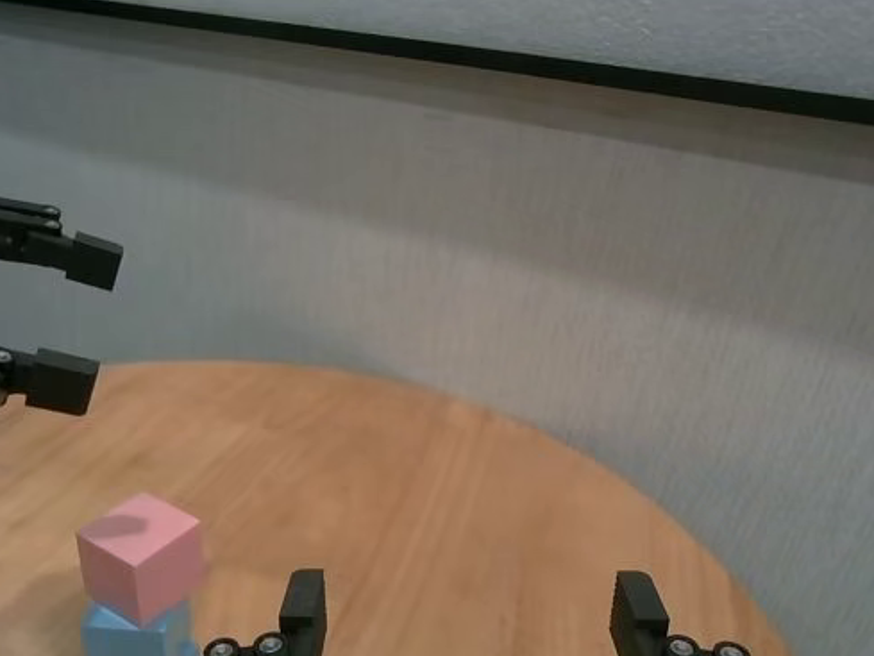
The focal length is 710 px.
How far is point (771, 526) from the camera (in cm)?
47.4
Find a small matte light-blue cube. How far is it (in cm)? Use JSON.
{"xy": [127, 655], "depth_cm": 25.3}
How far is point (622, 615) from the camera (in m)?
0.16
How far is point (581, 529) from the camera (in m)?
0.42
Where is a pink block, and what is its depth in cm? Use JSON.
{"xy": [140, 553], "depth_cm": 23.4}
